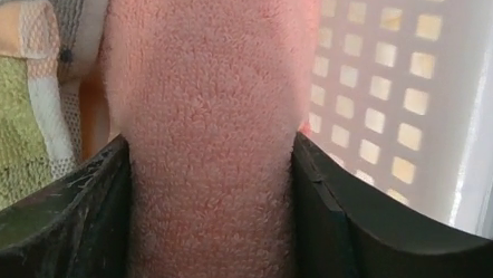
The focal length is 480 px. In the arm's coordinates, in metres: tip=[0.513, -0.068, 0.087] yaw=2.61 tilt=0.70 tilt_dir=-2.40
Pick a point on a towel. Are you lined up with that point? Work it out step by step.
Towel: at (212, 17)
Where the gripper would land, going straight down: (215, 140)
Offset right in the image ≈ -0.004 m
Offset up in the image ≈ 0.039 m
Image right, in the arm's axes = (cos(yaw), sin(yaw)) = (cos(2.61), sin(2.61)) = (-0.862, 0.507)
Image up, in the arm's axes = (-sin(yaw), cos(yaw)) = (-0.507, -0.862)
Move = offset right × image right + offset up × image up = -0.004 × (-0.862, 0.507) + 0.039 × (-0.507, -0.862) = (-0.016, -0.036) m
Target = tip + move = (0.513, -0.068) + (-0.016, -0.036) = (0.497, -0.104) m
Length of the move = √((-0.016)² + (-0.036)²) = 0.039 m
Lined up (within 0.02 m)? 0.039 ≥ 0.02, so no
